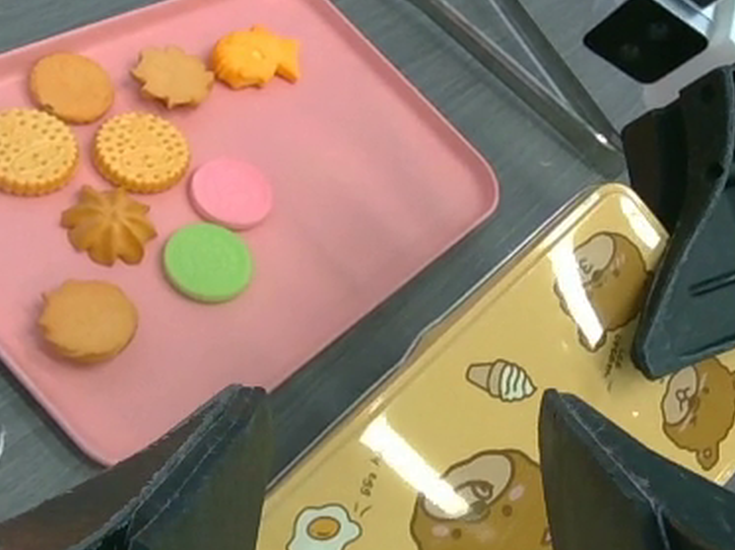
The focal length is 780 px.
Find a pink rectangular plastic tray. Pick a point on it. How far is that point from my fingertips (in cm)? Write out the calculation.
Where the fingertips would meet: pixel (402, 406), depth ~ 14.9 cm
Pink rectangular plastic tray: pixel (359, 170), depth ~ 46.8 cm
Forward = object depth - fingertip depth = 46.8 - 14.9 = 31.9 cm
Right of the fingertips ~ -3.3 cm
Down from the fingertips ~ -10.3 cm
Distance = sqrt(forward**2 + right**2 + down**2) = sqrt(31.9**2 + (-3.3)**2 + (-10.3)**2) = 33.7 cm
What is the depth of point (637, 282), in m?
0.276
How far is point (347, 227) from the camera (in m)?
0.443
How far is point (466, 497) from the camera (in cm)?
25.4
